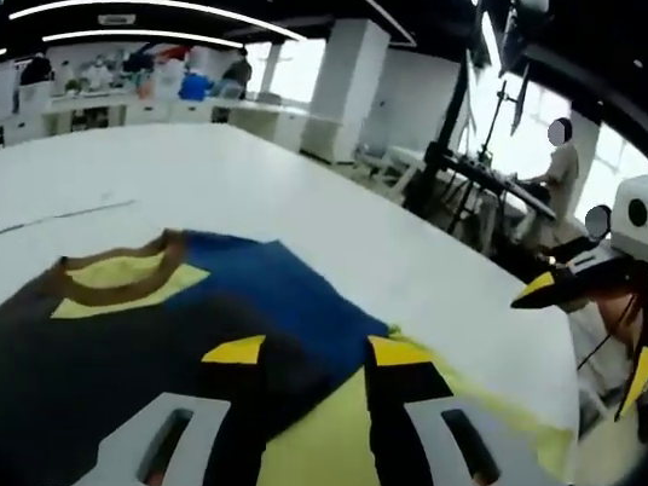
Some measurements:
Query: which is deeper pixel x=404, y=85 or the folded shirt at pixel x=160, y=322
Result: pixel x=404, y=85
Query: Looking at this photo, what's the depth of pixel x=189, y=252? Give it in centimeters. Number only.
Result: 21.1
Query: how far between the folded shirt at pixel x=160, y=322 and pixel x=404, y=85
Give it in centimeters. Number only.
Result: 482.4
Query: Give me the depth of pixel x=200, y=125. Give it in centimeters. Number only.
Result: 78.3
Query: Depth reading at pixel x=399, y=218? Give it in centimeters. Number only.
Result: 45.0
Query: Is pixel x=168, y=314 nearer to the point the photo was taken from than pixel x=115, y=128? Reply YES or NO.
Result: YES
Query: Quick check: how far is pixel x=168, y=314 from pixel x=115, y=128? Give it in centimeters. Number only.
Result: 77.6
